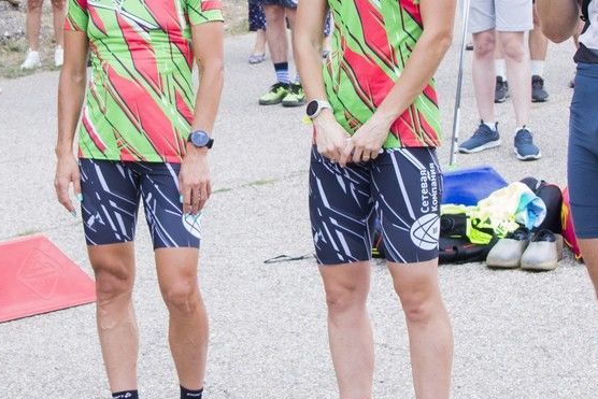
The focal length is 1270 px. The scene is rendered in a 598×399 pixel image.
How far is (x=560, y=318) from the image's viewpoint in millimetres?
5574

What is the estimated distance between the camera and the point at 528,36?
9.32 metres

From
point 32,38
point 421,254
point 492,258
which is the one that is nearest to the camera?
point 421,254

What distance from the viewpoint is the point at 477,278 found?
242 inches

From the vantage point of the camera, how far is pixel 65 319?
18.6ft

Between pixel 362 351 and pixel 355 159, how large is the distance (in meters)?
0.64

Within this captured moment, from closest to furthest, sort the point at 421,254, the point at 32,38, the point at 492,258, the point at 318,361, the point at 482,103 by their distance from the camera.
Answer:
1. the point at 421,254
2. the point at 318,361
3. the point at 492,258
4. the point at 482,103
5. the point at 32,38

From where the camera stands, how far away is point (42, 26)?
13.9 meters

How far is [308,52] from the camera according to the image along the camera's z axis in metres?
4.15

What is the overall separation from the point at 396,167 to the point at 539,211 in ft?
8.44

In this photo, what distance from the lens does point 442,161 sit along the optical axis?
830 centimetres

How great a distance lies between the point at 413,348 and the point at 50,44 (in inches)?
388

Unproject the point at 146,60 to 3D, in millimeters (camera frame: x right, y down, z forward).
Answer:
(-498, -454, 4140)

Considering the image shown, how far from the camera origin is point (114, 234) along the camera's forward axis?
162 inches

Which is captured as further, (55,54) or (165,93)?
(55,54)

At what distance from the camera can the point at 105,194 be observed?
4.13 metres

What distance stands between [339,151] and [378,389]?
50.2 inches

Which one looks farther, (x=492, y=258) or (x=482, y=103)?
(x=482, y=103)

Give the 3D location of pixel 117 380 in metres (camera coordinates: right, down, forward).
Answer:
(-0.61, 0.60, 4.27)

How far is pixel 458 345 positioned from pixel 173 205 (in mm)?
1691

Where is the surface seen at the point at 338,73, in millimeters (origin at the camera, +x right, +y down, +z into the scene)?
(124, -398, 4037)

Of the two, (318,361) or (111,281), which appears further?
(318,361)

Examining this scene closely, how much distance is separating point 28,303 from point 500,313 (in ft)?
6.92
